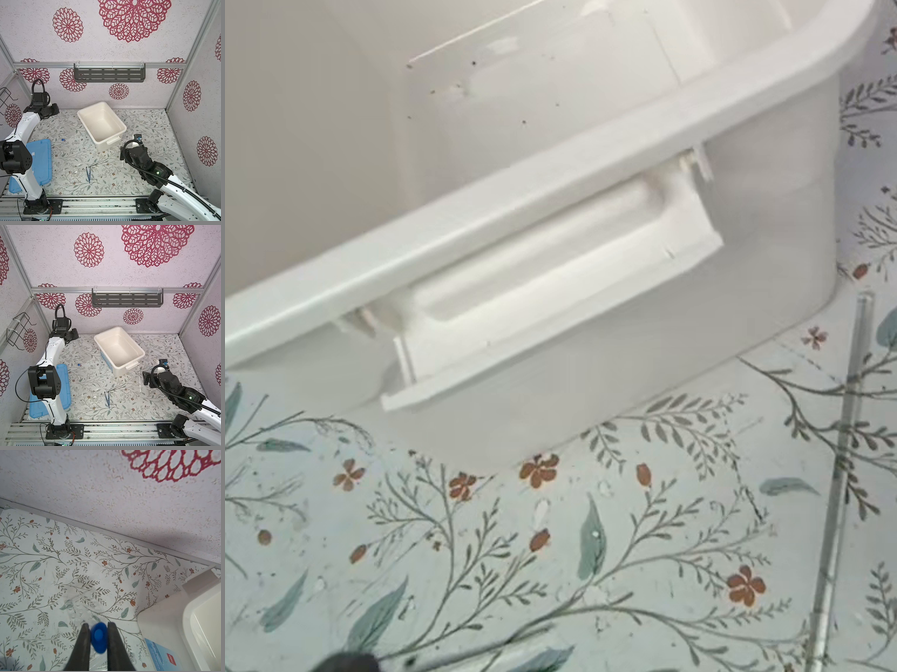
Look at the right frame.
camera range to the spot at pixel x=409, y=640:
358 millimeters
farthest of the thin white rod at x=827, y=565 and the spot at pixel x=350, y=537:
the spot at pixel x=350, y=537
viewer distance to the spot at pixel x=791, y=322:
335 millimeters
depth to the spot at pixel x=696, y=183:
218 millimeters
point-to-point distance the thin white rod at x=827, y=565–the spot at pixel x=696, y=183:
160 millimeters
